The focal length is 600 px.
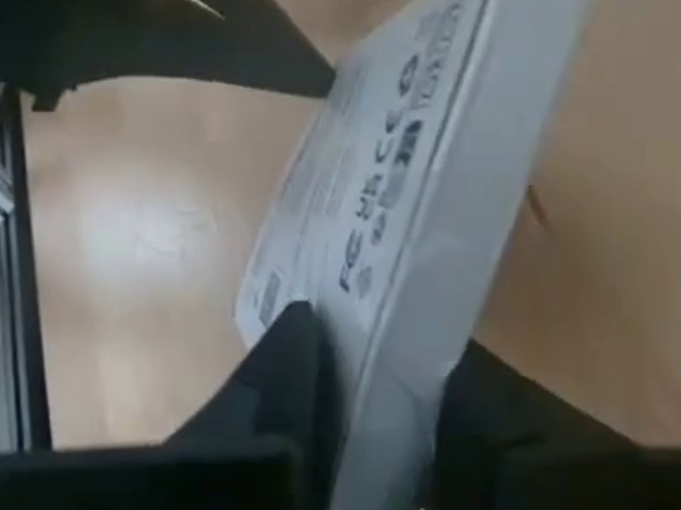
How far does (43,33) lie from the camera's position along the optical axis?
12.9cm

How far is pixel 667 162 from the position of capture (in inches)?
4.76

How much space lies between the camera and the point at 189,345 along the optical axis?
0.200 meters

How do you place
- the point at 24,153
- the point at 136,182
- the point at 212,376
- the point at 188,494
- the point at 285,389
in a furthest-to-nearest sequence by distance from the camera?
the point at 24,153, the point at 136,182, the point at 212,376, the point at 285,389, the point at 188,494

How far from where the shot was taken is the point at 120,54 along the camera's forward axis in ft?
0.455

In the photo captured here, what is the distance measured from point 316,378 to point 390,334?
0.011 meters

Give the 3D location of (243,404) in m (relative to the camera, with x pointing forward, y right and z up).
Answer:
(0.066, -0.011, -0.016)

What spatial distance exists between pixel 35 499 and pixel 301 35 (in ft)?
0.467

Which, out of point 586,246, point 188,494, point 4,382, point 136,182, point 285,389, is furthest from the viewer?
point 4,382

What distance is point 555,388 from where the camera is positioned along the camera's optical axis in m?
0.126

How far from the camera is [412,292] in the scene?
76mm

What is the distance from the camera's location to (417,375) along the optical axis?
0.079 metres

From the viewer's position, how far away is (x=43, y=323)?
0.268 metres

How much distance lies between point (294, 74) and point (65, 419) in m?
0.171

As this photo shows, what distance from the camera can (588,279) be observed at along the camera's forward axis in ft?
0.413

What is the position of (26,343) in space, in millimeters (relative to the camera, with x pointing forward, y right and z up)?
(275, -147, -42)

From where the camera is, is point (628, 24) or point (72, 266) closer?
point (628, 24)

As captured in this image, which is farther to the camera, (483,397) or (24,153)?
(24,153)

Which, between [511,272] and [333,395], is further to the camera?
[511,272]

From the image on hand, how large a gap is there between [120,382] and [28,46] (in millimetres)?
132

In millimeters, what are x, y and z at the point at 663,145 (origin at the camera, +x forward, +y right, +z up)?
(122, 65, 22)

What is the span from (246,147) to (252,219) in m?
0.027

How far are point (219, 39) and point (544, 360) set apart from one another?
10.8 cm
